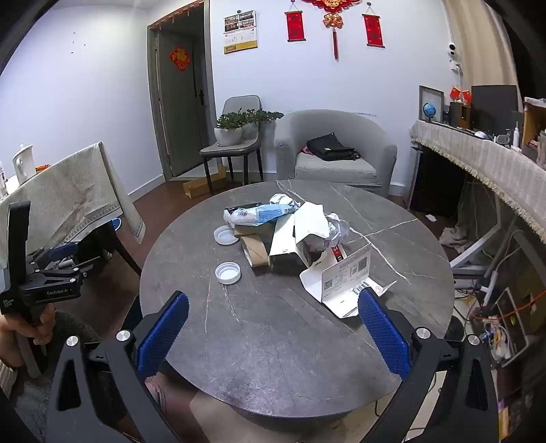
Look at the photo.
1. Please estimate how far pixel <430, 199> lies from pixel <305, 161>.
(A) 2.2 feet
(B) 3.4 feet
B
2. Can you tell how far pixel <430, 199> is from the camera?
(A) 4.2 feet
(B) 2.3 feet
A
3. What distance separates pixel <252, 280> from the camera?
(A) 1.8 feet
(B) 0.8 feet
B
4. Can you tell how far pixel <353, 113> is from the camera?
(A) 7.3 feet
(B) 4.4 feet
B
